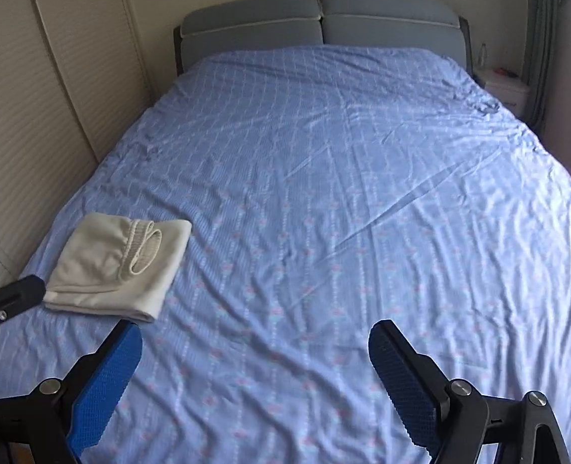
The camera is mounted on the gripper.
Is the surface at (373, 232) further away from the camera than the surface at (48, 159)?

No.

Looking at this photo, what's the depth of the surface at (40, 326)?

The surface at (40, 326) sits 0.49 meters from the camera.

I need the actual distance from the surface at (454, 64) to the surface at (48, 159), not the on-screen one.

Taking depth into account, the surface at (454, 64) and the surface at (48, 159) are 2.22 meters apart.

Depth estimate for the surface at (493, 208), please.

Looking through the camera, the surface at (493, 208) is about 0.62 meters away.

